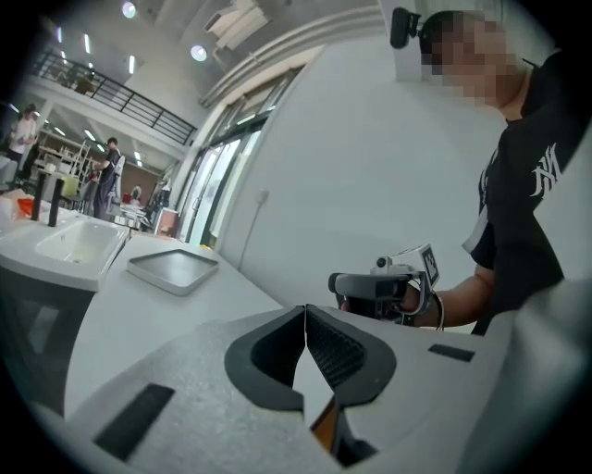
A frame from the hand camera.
> Can you tell how far the tray located at (174, 269) is from the camera? A rough figure will do. Spell it out.
Forty-three centimetres
> How far away from the viewer does the spot at pixel (232, 315) sit? A rough figure will do. Spell it out.
Thirty-six centimetres
> Say the depth of the spot at pixel (319, 132). A rough figure will do. Spell it out.
Eighty-nine centimetres
> Kindly provide the distance between the spot at pixel (281, 268) and the tray located at (174, 269). A rough figure will do. Spell it out.
Fifty-five centimetres
> Is it more than 100 centimetres from the camera to the spot at pixel (391, 160)?
No
> Of the spot at pixel (351, 252) and the spot at pixel (266, 336), which has the smaller depth?
The spot at pixel (266, 336)
> From this vantage point, how far off is the spot at pixel (314, 115)? A rough figure will do. Spell it out.
Ninety-five centimetres
> What's the range from the camera to the spot at pixel (281, 268)? A rough figure will do. Spell it out.
Eighty-three centimetres
